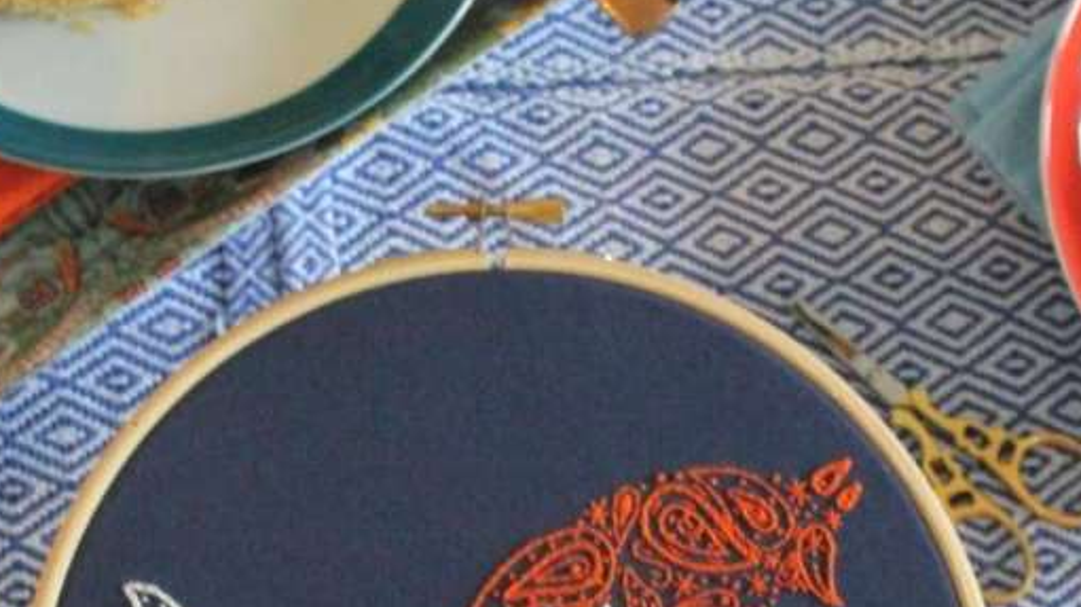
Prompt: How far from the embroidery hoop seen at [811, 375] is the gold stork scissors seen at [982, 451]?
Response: ~10.9 cm

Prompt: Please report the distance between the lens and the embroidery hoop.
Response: ~65.8 cm

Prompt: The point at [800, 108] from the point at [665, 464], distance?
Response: ~15.4 cm

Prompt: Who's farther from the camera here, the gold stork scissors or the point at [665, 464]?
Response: The gold stork scissors

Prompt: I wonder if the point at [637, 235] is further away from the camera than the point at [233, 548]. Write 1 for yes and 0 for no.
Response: 1

